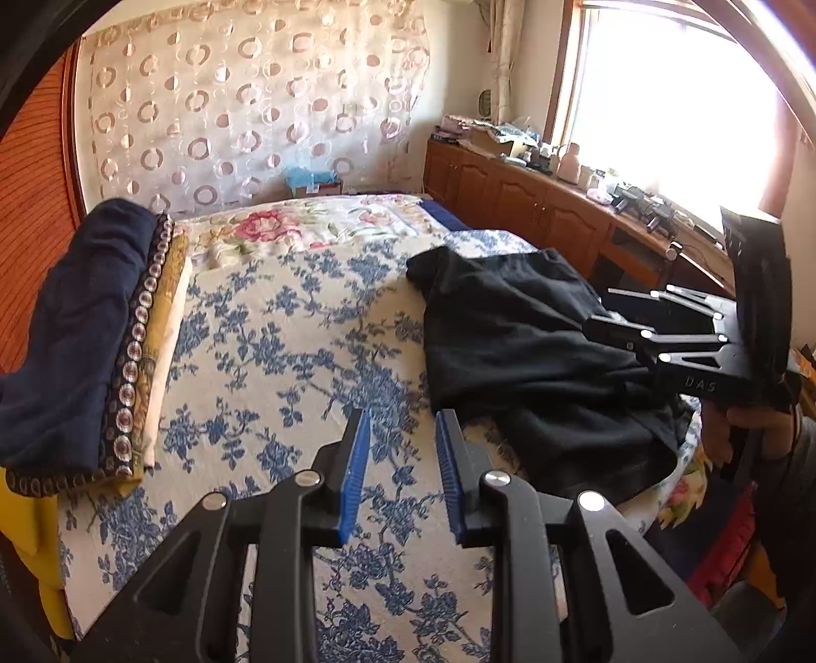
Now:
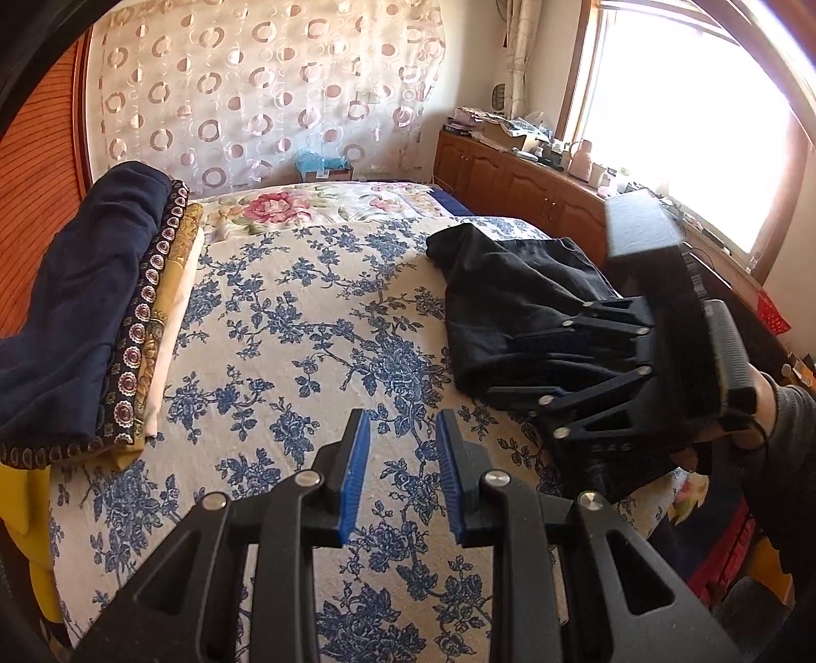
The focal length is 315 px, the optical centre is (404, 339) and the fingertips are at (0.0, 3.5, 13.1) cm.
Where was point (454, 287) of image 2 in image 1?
[432, 311]
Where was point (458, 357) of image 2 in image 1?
[436, 381]
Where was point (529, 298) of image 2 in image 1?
[507, 317]
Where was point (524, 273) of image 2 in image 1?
[501, 293]
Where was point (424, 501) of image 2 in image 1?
[401, 523]
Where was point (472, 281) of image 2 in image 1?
[448, 305]
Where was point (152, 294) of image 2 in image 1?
[142, 332]
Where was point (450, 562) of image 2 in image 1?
[425, 580]
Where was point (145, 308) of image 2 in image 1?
[136, 346]
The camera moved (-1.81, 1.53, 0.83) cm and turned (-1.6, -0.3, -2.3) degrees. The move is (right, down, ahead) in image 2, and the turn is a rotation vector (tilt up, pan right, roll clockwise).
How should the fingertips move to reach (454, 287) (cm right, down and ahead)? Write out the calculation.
Match in image 1: (432, 311)
Lens distortion: too large to triangulate
Depth ≈ 30.4 cm
Right of the camera = (x − centre x) × depth ÷ focal length = (454 − 404) × 30.4 ÷ 315 = 4.8 cm
Down from the camera = (y − centre y) × depth ÷ focal length = (287 − 339) × 30.4 ÷ 315 = -5.0 cm
From the fingertips = (right, down, depth) − fingertips = (4.8, -5.0, 30.4) − (0.0, 3.5, 13.1) = (4.8, -8.5, 17.3) cm
Is that point where the fingertips would close? no
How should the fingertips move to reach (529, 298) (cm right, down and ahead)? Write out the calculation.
Match in image 1: (507, 317)
Lens distortion: too large to triangulate
Depth ≈ 28.0 cm
Right of the camera ≈ 11.8 cm
Down from the camera ≈ -3.9 cm
From the fingertips = (right, down, depth) − fingertips = (11.8, -3.9, 28.0) − (0.0, 3.5, 13.1) = (11.8, -7.4, 14.9) cm
Is that point where the fingertips would close? no
